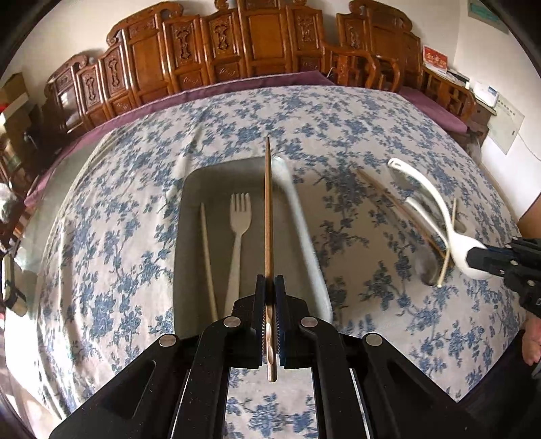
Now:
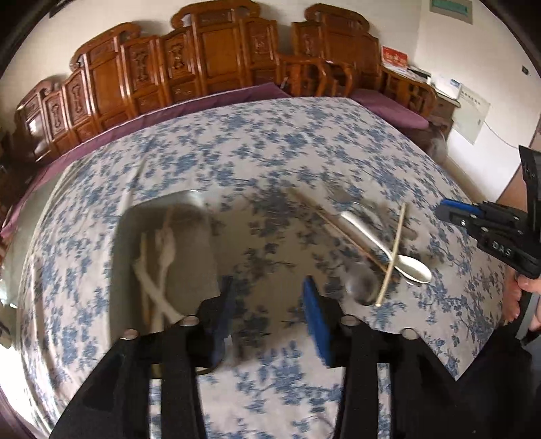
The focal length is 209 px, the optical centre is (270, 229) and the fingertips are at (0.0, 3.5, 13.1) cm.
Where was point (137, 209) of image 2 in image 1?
[204, 171]
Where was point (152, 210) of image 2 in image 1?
[221, 174]
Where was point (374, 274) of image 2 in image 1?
[436, 258]
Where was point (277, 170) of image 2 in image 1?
[344, 151]
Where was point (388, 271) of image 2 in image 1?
[446, 257]
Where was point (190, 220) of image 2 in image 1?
[260, 188]
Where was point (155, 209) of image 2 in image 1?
[225, 173]
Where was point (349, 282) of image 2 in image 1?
[416, 262]
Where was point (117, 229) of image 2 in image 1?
[172, 193]
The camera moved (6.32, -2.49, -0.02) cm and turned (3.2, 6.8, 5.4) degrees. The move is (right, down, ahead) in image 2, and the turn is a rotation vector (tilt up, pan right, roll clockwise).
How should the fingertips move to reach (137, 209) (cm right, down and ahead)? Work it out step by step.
Same point in image 1: (204, 171)
Lens distortion: too large to triangulate
Estimated depth ≈ 23.4 cm
Right of the camera ≈ -17.6 cm
Down from the camera ≈ -2.7 cm
From the fingertips = (right, down, depth) - fingertips = (-17.6, -2.7, 23.4) - (0.0, 3.5, 13.1) = (-17.6, -6.2, 10.3) cm
Between the fingers? no
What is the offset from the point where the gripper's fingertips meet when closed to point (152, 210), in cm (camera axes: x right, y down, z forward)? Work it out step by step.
Same point in image 1: (221, 174)
Lens distortion: too large to triangulate
Estimated depth ≈ 24.5 cm
Right of the camera ≈ -15.7 cm
Down from the camera ≈ -2.6 cm
From the fingertips = (right, down, depth) - fingertips = (-15.7, -2.6, 24.5) - (0.0, 3.5, 13.1) = (-15.7, -6.1, 11.4) cm
Between the fingers? no
